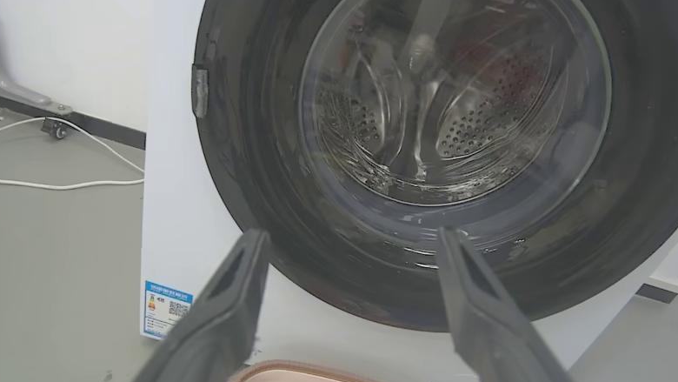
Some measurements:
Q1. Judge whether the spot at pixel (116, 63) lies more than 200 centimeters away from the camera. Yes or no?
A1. No.

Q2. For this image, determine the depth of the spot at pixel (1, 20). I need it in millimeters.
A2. 1064 millimeters.

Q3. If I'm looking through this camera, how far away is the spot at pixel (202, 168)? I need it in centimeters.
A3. Close to 49.6 centimeters.

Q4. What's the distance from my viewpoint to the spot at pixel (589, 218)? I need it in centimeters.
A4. Around 42.7 centimeters.

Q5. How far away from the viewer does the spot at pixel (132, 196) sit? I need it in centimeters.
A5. It's roughly 100.4 centimeters from the lens.

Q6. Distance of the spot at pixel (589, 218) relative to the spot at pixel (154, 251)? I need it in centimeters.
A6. approx 52.4 centimeters

